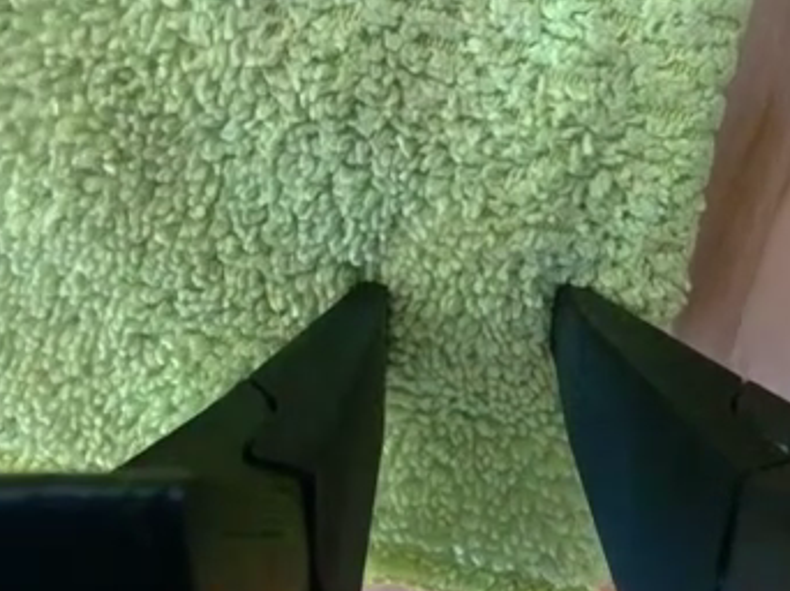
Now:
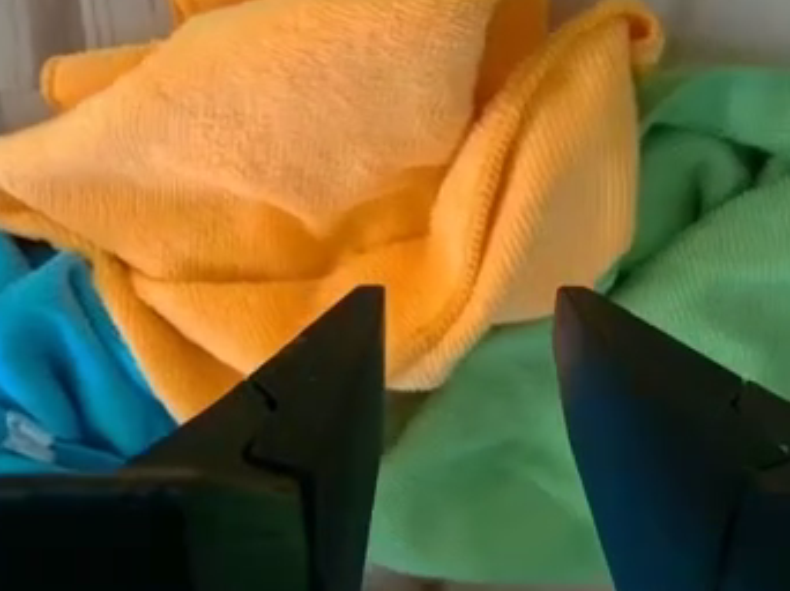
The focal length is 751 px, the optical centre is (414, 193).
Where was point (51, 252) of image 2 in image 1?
out of view
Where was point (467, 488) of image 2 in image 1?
out of view
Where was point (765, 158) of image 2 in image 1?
out of view
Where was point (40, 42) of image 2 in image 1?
out of view
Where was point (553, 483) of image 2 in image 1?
out of view
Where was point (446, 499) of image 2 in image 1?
out of view
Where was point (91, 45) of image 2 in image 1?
out of view
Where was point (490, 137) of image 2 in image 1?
out of view
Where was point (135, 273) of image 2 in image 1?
out of view
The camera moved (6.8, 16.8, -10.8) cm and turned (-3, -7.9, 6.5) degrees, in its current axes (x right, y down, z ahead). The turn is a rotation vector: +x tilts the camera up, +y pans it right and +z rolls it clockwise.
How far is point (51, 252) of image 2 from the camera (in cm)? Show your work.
Match in image 1: out of view, so can't triangulate
Estimated depth ≈ 26.0 cm
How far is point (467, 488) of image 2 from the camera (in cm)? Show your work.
Match in image 1: out of view, so can't triangulate
Estimated depth ≈ 27.3 cm
